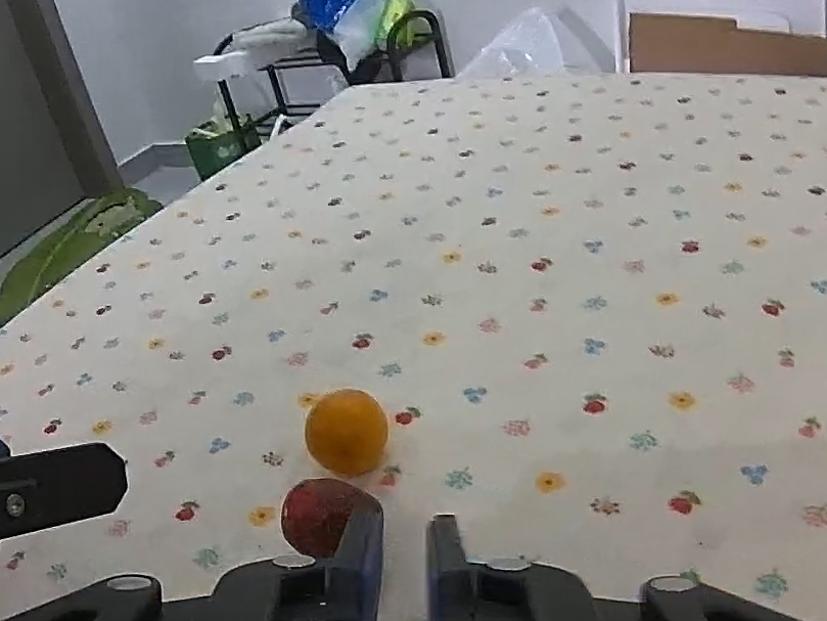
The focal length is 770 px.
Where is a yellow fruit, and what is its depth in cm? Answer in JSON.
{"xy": [348, 429], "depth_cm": 21.0}
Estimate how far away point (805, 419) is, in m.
0.19
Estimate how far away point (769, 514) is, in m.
0.17
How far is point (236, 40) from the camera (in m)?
1.87
